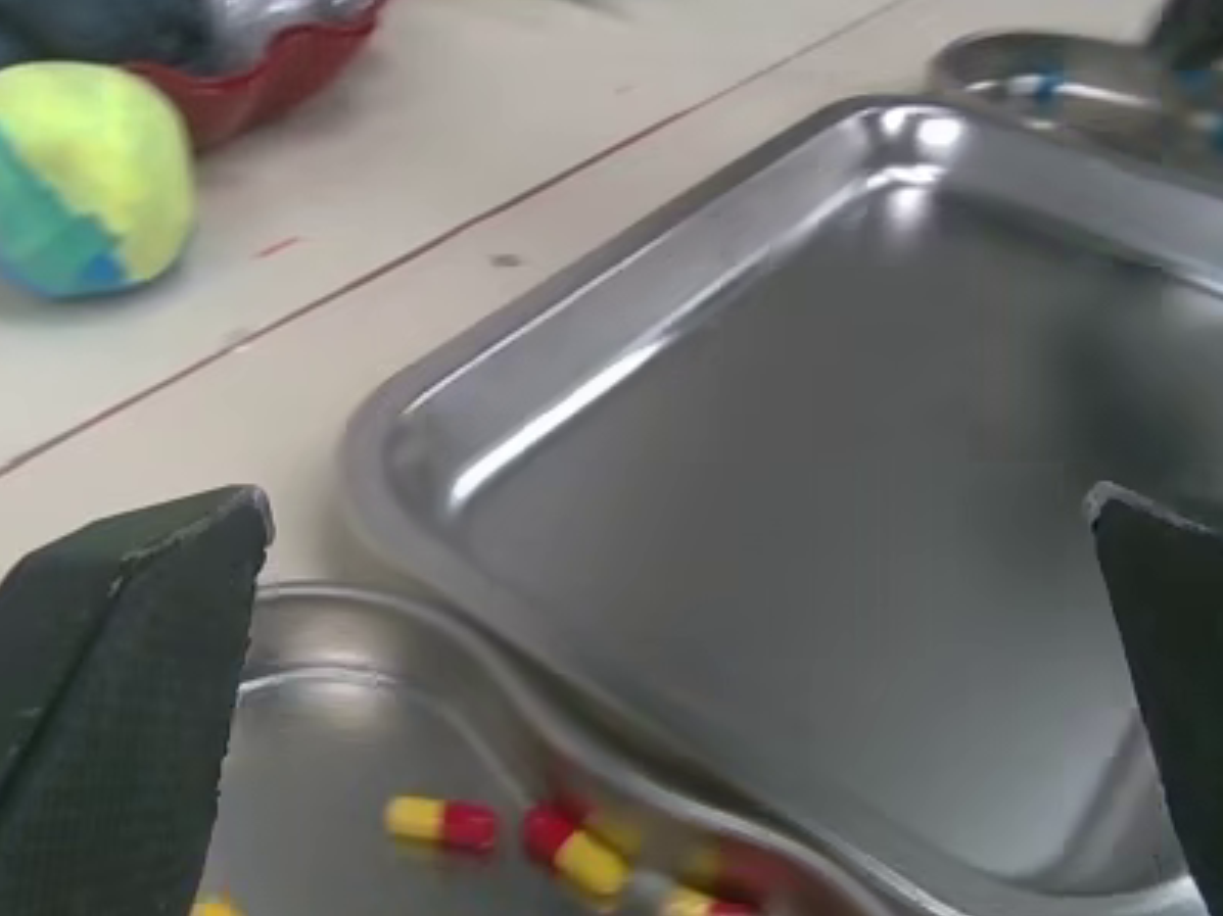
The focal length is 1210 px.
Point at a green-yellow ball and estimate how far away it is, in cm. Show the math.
Pixel: (72, 154)
Opposite edges: (75, 65), (75, 295)
Size in pixels = 295 − 65 = 230 px
Real size ≈ 6.4 cm
Distance from the camera = focal length × real size / size in pixels = 1210 × 6.4 / 230 = 33.7 cm
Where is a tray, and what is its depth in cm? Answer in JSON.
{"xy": [761, 473], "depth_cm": 31.7}
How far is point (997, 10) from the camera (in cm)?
59.5
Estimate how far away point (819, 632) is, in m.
0.275
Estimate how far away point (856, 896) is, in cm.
20.2
